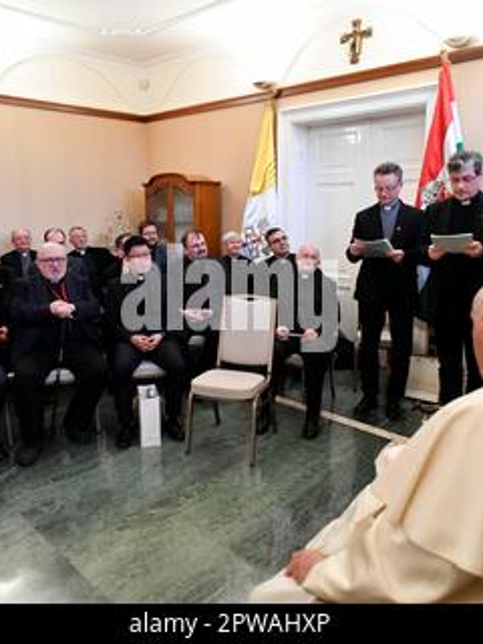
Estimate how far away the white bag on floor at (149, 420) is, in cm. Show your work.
Opposite edges: (148, 384), (151, 447)
Physical size ~ 37.4 cm
Size in the image = sqrt((151 - 148)**2 + (447 - 384)**2) = 63 px
Focal length ~ 530 px
Depth = focal length * physical size / size in the image = 530 * 37.4 / 63 = 314.6 cm
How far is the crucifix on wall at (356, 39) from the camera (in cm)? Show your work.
Opposite edges: (369, 25), (349, 64)
Physical size ~ 35.6 cm
Size in the image = sqrt((369 - 349)**2 + (64 - 25)**2) = 44 px
Depth = focal length * physical size / size in the image = 530 * 35.6 / 44 = 428.8 cm
